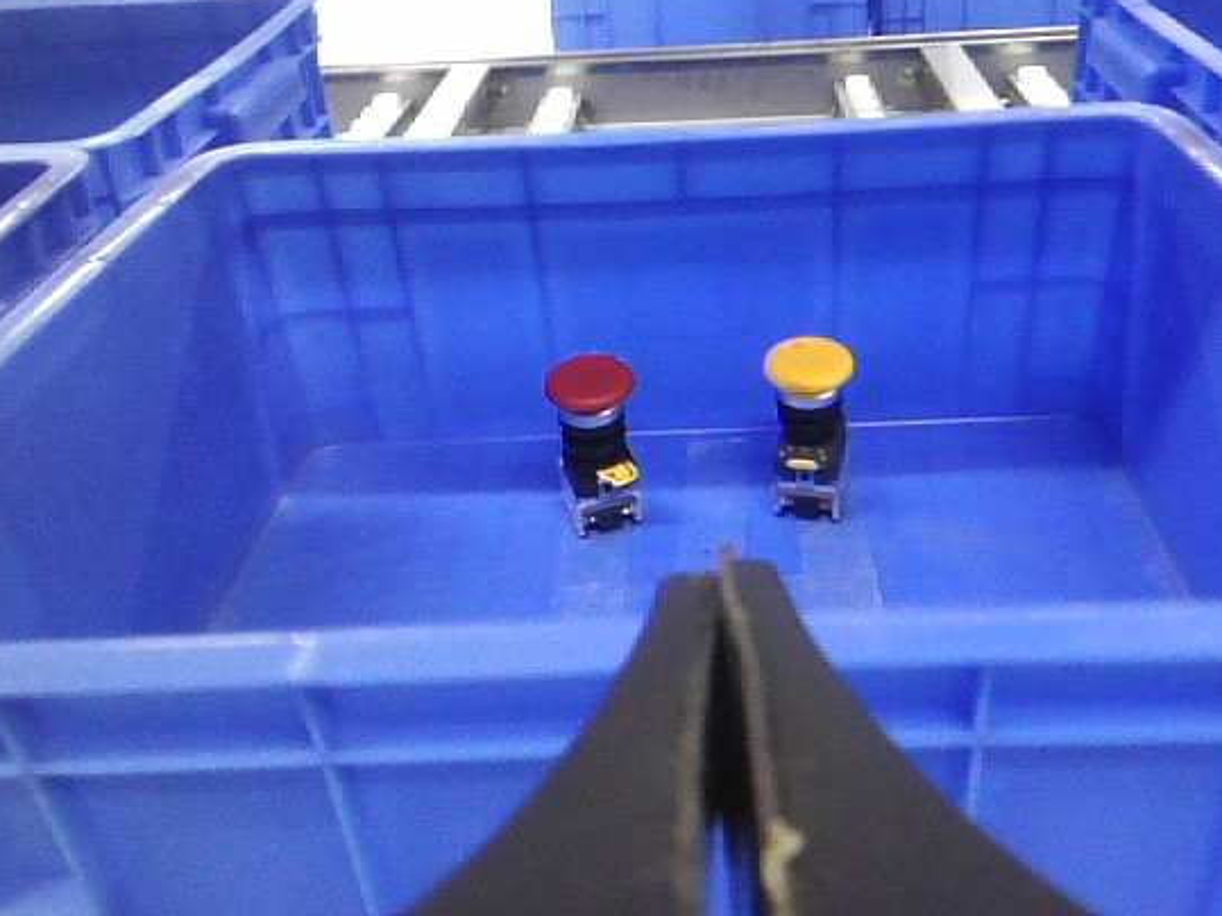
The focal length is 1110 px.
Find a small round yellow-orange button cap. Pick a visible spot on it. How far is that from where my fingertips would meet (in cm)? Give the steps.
Where the fingertips would meet: pixel (719, 649), depth ≈ 11.7 cm
Small round yellow-orange button cap: pixel (808, 366), depth ≈ 46.9 cm
Ahead = object depth - fingertip depth = 46.9 - 11.7 = 35.2 cm
Right of the fingertips ≈ 3.9 cm
Down from the fingertips ≈ -2.4 cm
Total distance = √(ahead² + right² + down²) = √(35.2² + 3.9² + (-2.4)²) = 35.5 cm
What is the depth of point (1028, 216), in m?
0.498
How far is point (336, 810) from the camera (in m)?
0.241
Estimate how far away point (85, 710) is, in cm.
22.9
